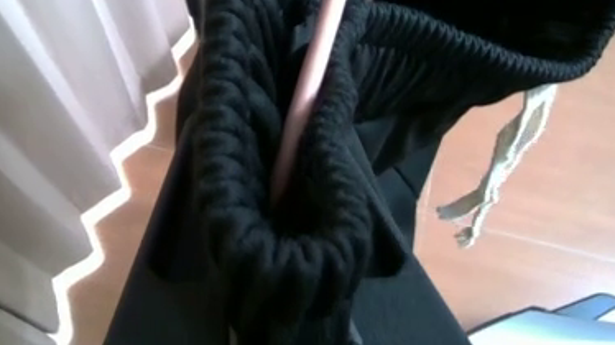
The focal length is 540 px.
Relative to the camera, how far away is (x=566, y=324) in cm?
102.2

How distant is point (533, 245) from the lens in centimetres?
140.7

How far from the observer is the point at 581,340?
1.011m

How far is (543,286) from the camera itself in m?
1.352
